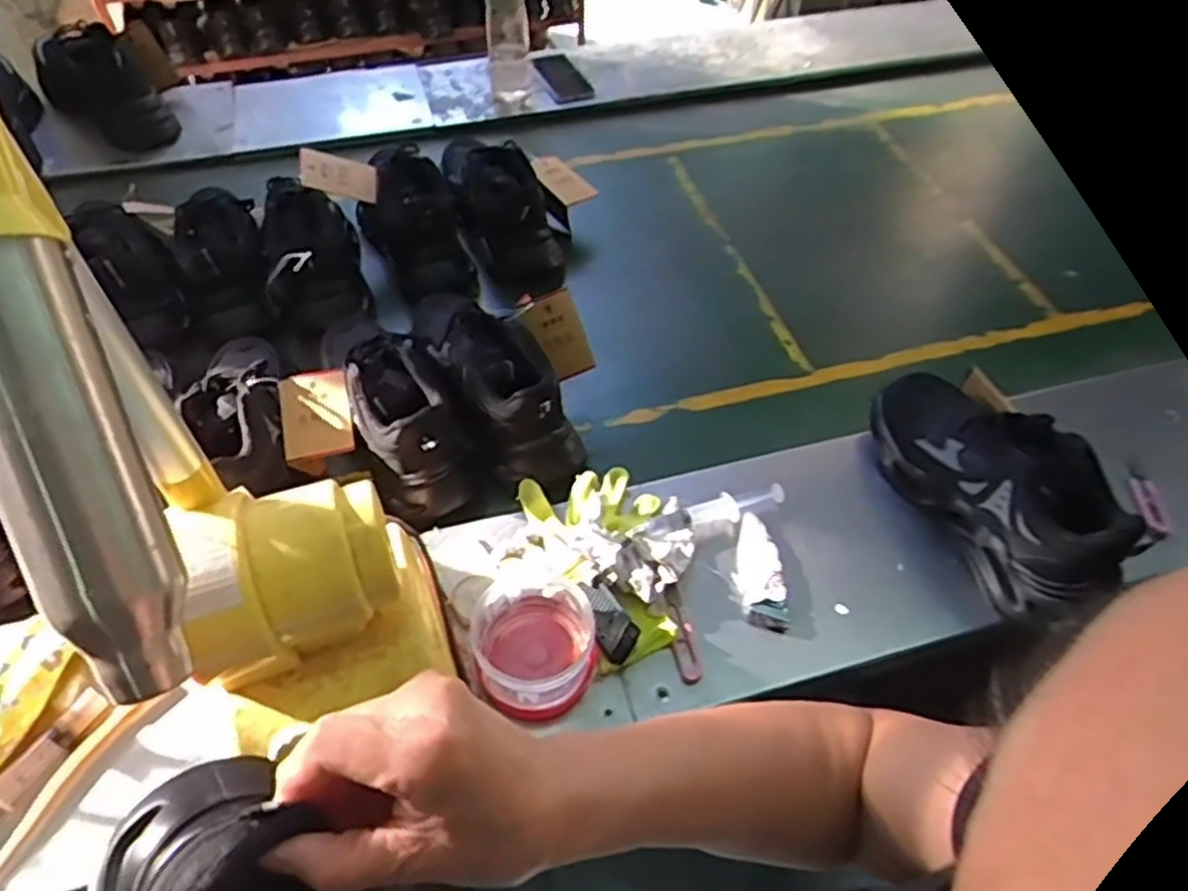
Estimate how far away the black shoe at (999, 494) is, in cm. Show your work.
Opposite edges: (908, 373), (1096, 594)
True size parallel to the image plane ≈ 27.1 cm
Apparent size = √((1096 - 908)² + (594 - 373)²) = 290 px
Focal length ≈ 770 px
Distance from the camera = focal length · true size / apparent size = 770 · 27.1 / 290 = 72.0 cm
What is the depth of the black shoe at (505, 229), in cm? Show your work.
Opposite edges: (467, 138), (517, 300)
True size parallel to the image plane ≈ 23.7 cm
Apparent size = √((517 - 467)² + (300 - 138)²) = 170 px
Distance from the camera = focal length · true size / apparent size = 770 · 23.7 / 170 = 107.3 cm
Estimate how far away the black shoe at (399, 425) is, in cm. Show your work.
Opposite edges: (350, 320), (441, 524)
True size parallel to the image plane ≈ 23.8 cm
Apparent size = √((441 - 350)² + (524 - 320)²) = 223 px
Distance from the camera = focal length · true size / apparent size = 770 · 23.8 / 223 = 82.2 cm
